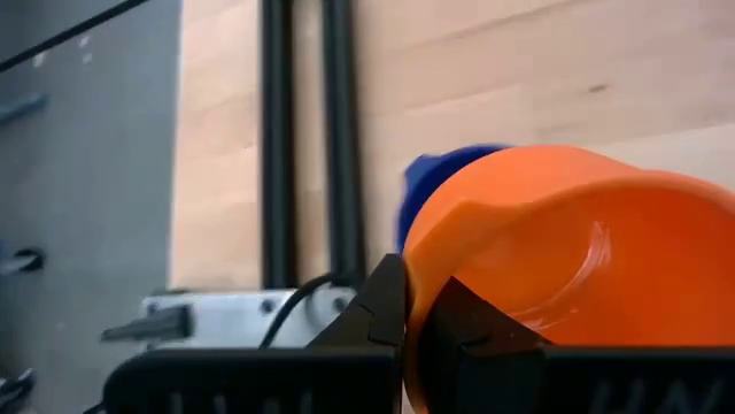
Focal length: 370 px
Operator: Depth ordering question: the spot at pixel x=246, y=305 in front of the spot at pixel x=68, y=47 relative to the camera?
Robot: yes
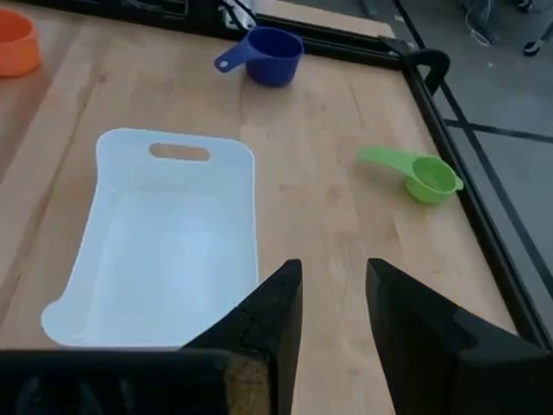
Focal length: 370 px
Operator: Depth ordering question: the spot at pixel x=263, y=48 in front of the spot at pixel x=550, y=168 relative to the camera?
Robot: yes
